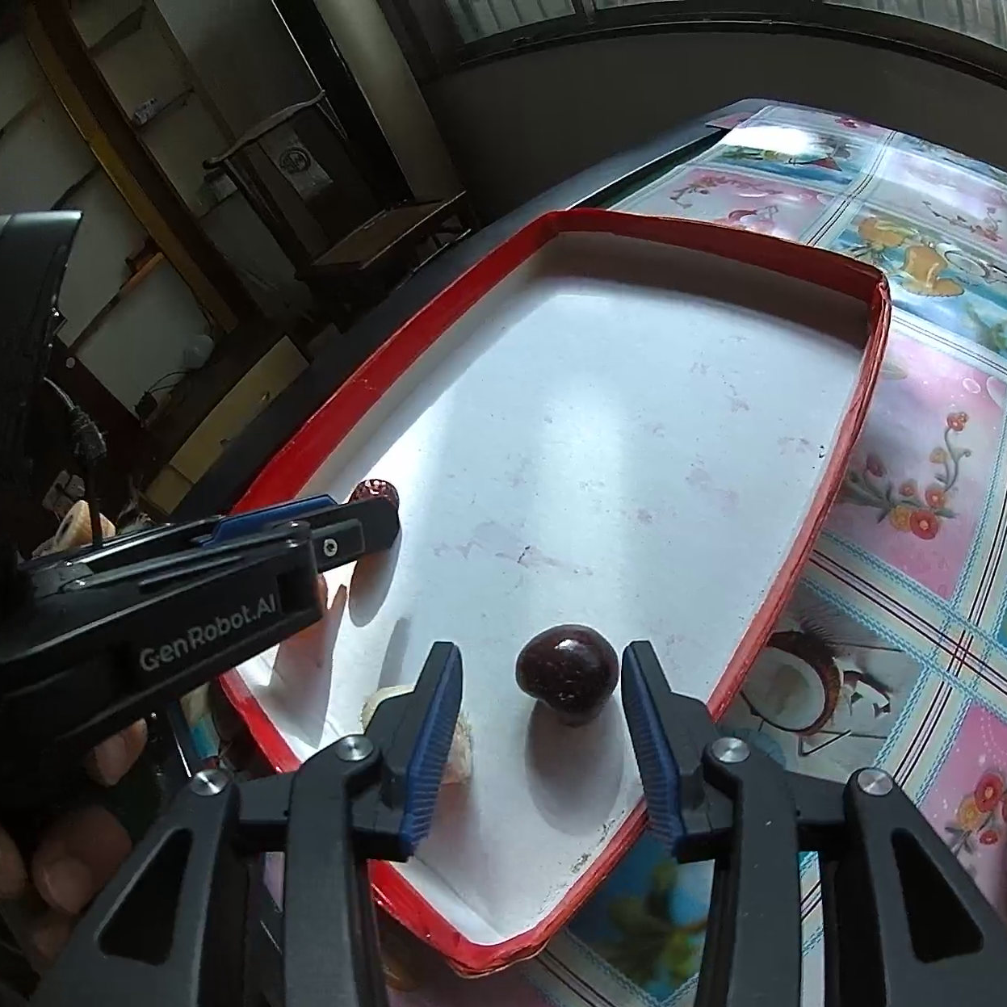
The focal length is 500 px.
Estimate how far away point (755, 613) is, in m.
0.139
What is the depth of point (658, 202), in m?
0.296
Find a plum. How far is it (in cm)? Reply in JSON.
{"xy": [567, 671], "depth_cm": 12.4}
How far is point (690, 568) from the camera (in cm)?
15.2
